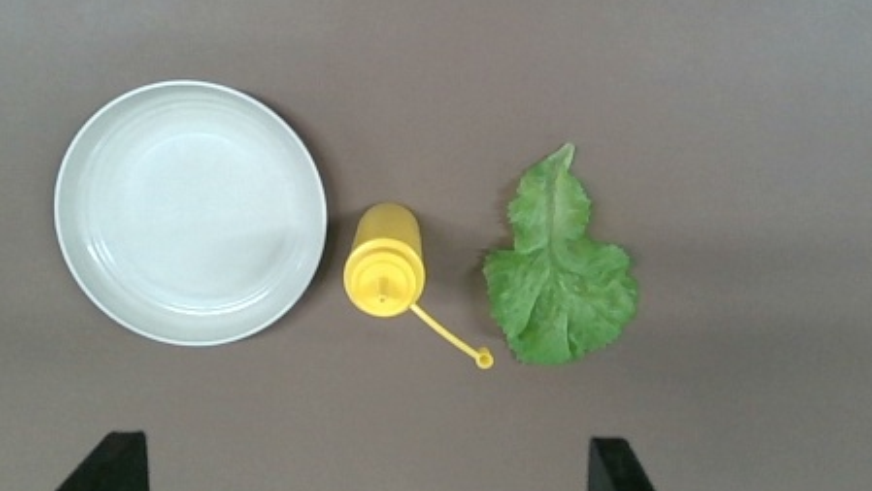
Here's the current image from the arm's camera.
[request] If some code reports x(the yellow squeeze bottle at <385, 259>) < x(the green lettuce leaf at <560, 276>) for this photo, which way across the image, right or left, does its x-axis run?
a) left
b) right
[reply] b
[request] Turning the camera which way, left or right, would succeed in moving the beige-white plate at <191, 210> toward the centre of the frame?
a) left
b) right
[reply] a
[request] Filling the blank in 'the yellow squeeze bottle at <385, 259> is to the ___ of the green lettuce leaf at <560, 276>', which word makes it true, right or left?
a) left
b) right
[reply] a
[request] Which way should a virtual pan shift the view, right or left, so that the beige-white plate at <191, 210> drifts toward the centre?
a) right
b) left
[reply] b
